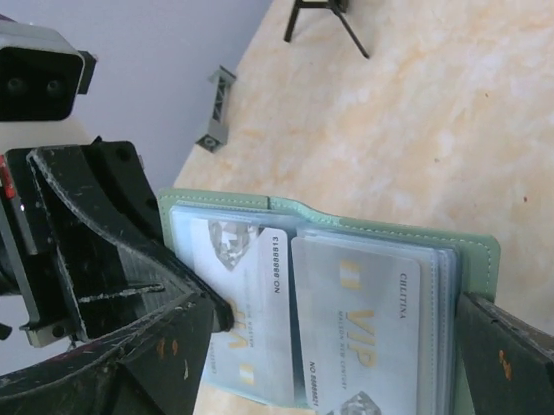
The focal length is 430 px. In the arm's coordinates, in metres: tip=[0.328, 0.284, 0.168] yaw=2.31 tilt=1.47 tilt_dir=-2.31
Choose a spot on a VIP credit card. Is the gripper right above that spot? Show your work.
VIP credit card: pixel (358, 287)
Going straight down, the gripper lands at: (364, 319)
Gap right in the picture ≈ 0.003 m
Gap up in the picture ≈ 0.009 m
Picture right, in the arm's axes = (cos(yaw), sin(yaw)) = (cos(2.31), sin(2.31)) = (-0.674, 0.739)
Picture up, in the arm's axes = (-sin(yaw), cos(yaw)) = (-0.739, -0.674)
Move = gap right × picture right + gap up × picture up = 0.003 × (-0.674, 0.739) + 0.009 × (-0.739, -0.674) = (-0.009, -0.004) m
Goal = tip + move = (0.328, 0.284) + (-0.009, -0.004) = (0.319, 0.280) m
Length of the move = √((-0.009)² + (-0.004)²) = 0.010 m
Lined up (within 0.02 m)? 0.010 < 0.02, so yes
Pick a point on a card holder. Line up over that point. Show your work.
Card holder: pixel (478, 249)
Going straight down, the gripper lands at: (364, 319)
Gap right in the picture ≈ 0.048 m
Gap up in the picture ≈ 0.010 m
Picture right, in the arm's axes = (cos(yaw), sin(yaw)) = (cos(2.31), sin(2.31)) = (-0.674, 0.739)
Picture up, in the arm's axes = (-sin(yaw), cos(yaw)) = (-0.739, -0.674)
Move = gap right × picture right + gap up × picture up = 0.048 × (-0.674, 0.739) + 0.010 × (-0.739, -0.674) = (-0.040, 0.029) m
Goal = tip + move = (0.328, 0.284) + (-0.040, 0.029) = (0.288, 0.313) m
Length of the move = √((-0.040)² + 0.029²) = 0.049 m
Lined up already (within 0.02 m)? 0.049 ≥ 0.02, so no
